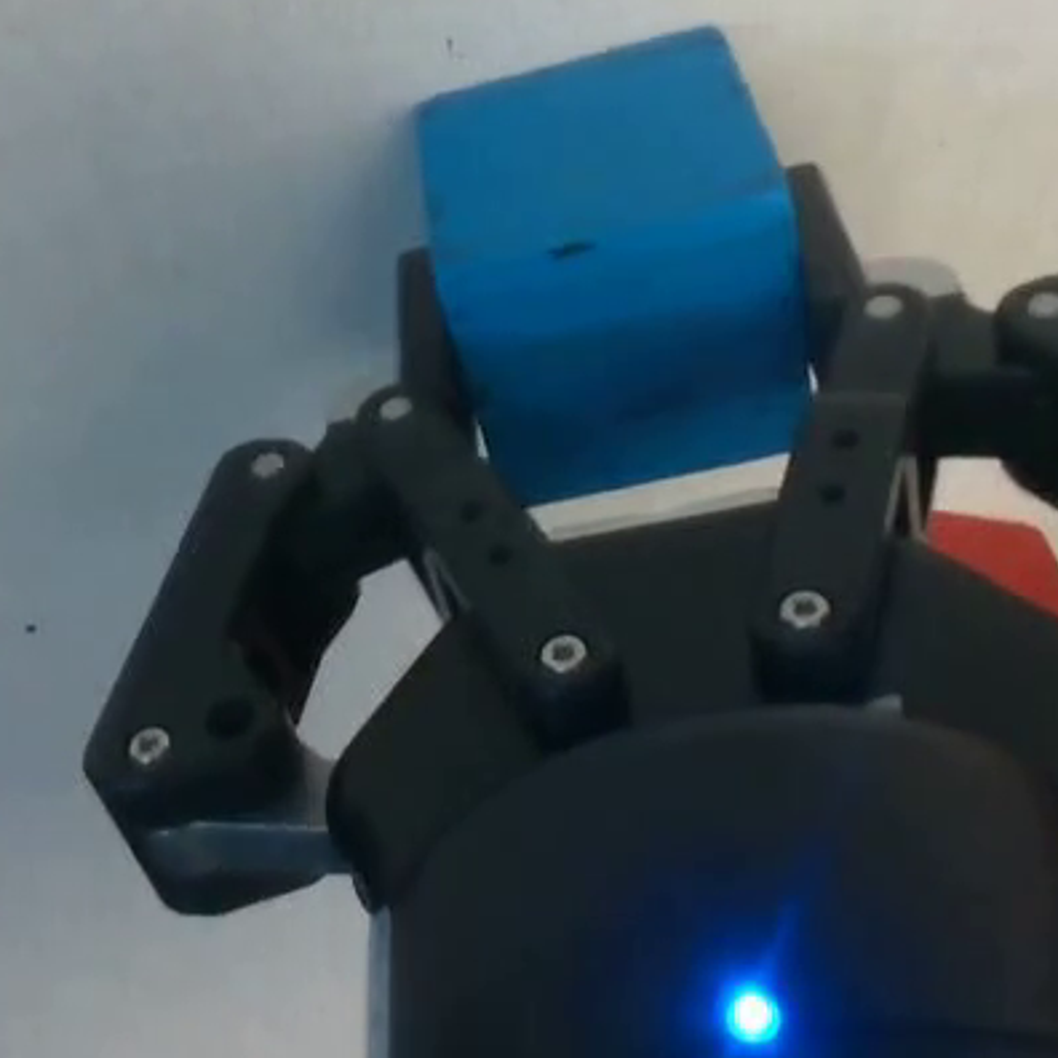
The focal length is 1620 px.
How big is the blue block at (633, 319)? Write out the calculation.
True size ≈ 6.6 cm
Edges: (567, 66), (674, 474)
Size in pixels = √((674 - 567)² + (474 - 66)²) = 422 px
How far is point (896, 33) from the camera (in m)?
0.259
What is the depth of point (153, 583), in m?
0.335
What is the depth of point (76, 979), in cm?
43.3
